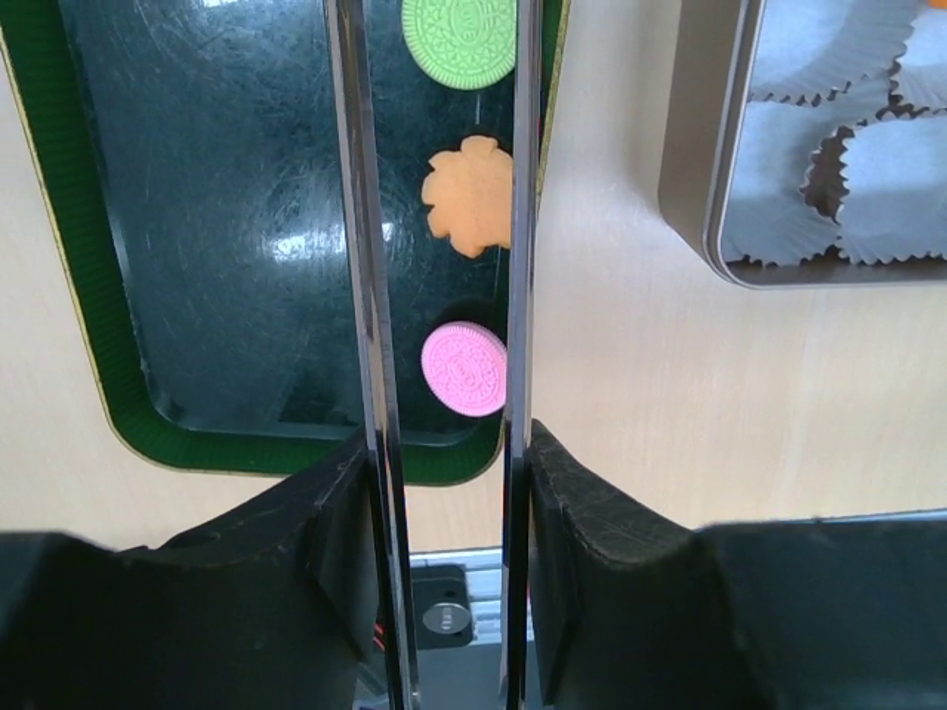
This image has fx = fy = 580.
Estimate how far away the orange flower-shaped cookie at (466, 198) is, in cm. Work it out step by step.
Actual size ≈ 4.3 cm
Edge pixels: (466, 138), (466, 256)
Size in pixels = 256 - 138 = 118 px
Distance from the camera = focal length * actual size / size in pixels = 580 * 4.3 / 118 = 21.1 cm
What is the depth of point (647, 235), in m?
0.245
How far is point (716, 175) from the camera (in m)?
0.181
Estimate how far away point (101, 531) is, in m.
0.327
